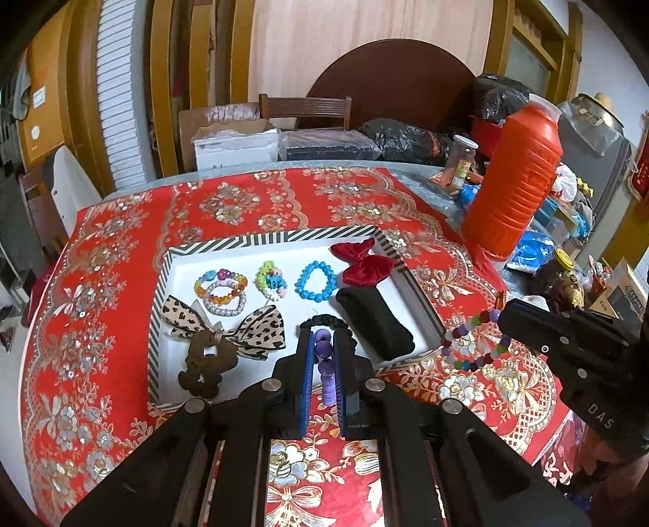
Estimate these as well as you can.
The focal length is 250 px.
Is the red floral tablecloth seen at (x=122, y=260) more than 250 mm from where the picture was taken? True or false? true
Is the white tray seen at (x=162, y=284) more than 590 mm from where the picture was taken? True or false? false
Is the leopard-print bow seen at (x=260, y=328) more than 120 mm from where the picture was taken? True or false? true
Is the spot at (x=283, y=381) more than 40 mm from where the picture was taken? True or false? true
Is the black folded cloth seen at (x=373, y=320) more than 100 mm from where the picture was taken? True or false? true
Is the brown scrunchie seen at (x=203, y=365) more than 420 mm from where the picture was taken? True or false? false
